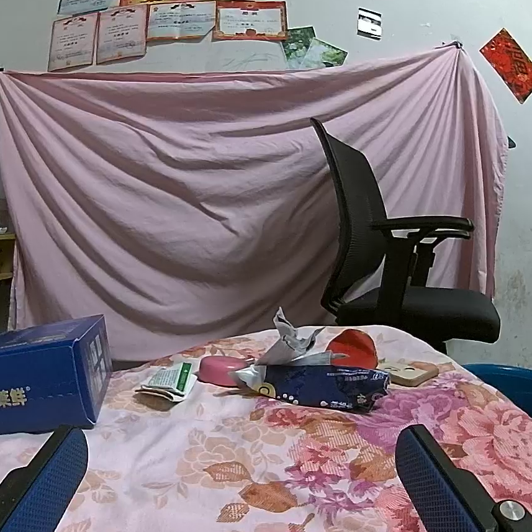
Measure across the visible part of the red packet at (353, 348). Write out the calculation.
True size ≈ 6.0 cm
Endpoints: (327, 345), (376, 351)
Apparent size = sqrt((376 - 327)^2 + (351 - 345)^2) = 49 px
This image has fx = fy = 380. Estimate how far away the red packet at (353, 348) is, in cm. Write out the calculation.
Distance from the camera = focal length * true size / apparent size = 380 * 6.0 / 49 = 46.5 cm
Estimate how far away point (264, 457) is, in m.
0.27
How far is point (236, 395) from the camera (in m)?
0.37
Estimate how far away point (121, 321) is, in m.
1.24
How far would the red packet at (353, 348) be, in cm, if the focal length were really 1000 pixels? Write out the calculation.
Distance from the camera = focal length * true size / apparent size = 1000 * 6.0 / 49 = 122.4 cm
